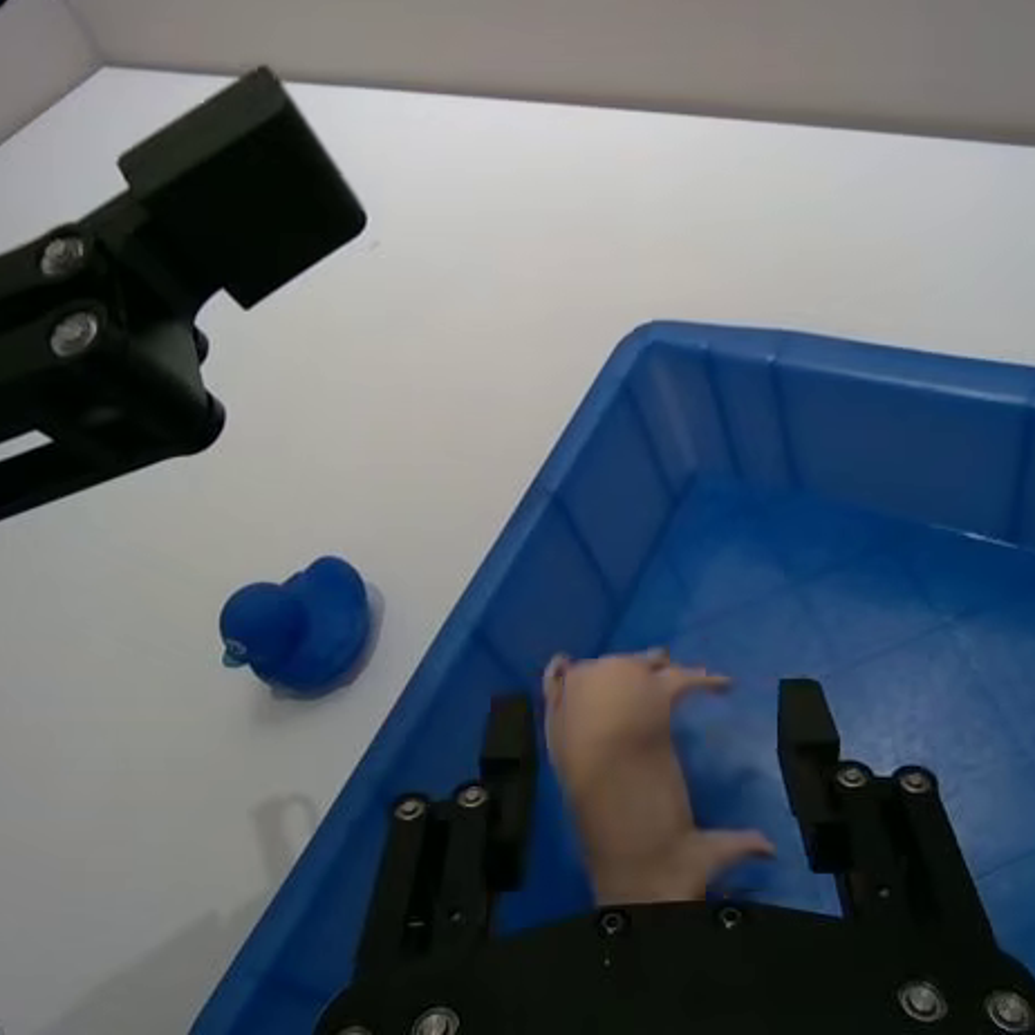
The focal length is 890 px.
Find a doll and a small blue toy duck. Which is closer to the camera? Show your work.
Doll: at (623, 782), depth: about 22.4 cm
Small blue toy duck: at (299, 628), depth: about 31.0 cm
Depths: 22.4 < 31.0
Closer to the camera: doll
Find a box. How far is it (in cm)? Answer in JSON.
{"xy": [924, 375], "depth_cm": 25.1}
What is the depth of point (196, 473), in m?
0.422
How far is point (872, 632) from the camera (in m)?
0.283
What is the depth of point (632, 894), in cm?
21.4
